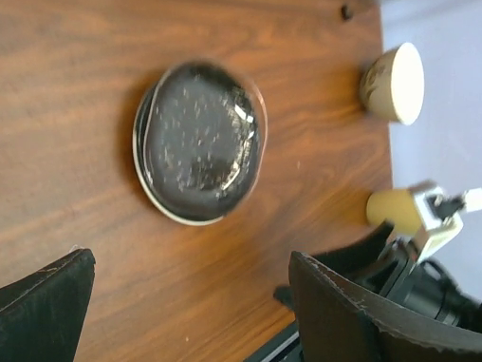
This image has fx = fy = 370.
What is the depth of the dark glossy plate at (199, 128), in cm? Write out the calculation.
True size ≈ 15.3 cm
Edge pixels: (179, 221), (215, 64)
Size in the image = √((215 − 179)² + (221 − 64)²) = 161 px
Distance from the camera = focal length × true size ÷ size in the image = 370 × 15.3 ÷ 161 = 35.2 cm
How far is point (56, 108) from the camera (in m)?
0.284
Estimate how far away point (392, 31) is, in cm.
65.1
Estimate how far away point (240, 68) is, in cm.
41.1
